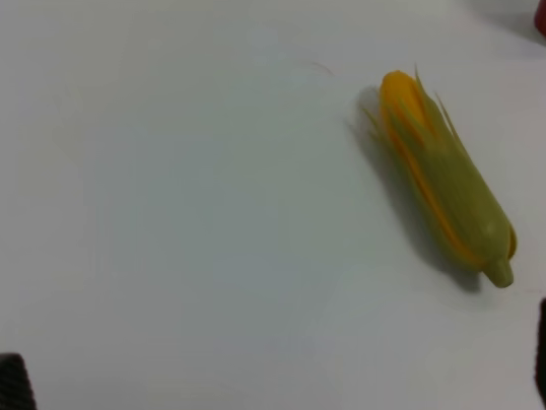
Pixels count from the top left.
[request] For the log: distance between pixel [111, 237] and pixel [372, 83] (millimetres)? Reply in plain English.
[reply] Close to 266 millimetres.
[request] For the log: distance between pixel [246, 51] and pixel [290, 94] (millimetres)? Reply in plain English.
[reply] Close to 72 millimetres.
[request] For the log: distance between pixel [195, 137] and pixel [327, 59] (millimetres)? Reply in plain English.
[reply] Close to 153 millimetres.
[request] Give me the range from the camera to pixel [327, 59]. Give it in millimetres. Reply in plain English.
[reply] The camera is 566 millimetres from pixel [327, 59].
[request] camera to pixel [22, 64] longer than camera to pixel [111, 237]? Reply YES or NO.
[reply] YES
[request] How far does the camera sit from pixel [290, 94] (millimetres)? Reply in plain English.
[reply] About 535 millimetres.
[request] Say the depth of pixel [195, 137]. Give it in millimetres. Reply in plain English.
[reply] Roughly 501 millimetres.
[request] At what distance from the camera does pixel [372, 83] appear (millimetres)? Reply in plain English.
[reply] It's 547 millimetres away.
